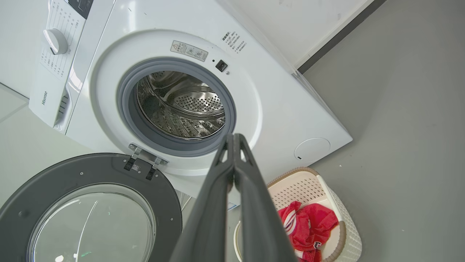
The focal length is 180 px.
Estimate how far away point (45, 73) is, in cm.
45.1
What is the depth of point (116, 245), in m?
0.491
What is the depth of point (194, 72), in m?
0.442
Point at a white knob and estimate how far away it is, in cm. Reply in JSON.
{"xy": [55, 40], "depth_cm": 38.4}
